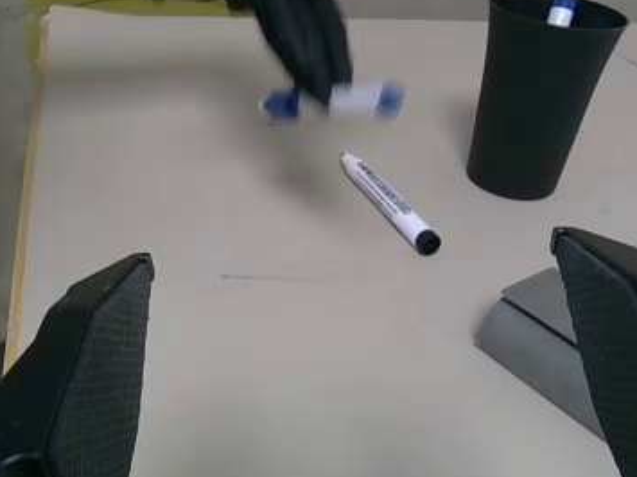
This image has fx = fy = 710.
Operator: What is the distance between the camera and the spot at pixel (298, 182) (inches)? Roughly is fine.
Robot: 18 in.
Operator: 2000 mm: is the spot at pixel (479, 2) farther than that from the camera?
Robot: No.
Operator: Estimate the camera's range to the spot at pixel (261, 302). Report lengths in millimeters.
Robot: 358 mm.
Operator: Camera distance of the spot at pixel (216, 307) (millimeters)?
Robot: 350 mm.
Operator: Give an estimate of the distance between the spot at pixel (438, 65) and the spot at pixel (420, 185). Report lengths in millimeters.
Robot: 248 mm.
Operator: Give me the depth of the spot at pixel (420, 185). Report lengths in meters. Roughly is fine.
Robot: 0.48 m.
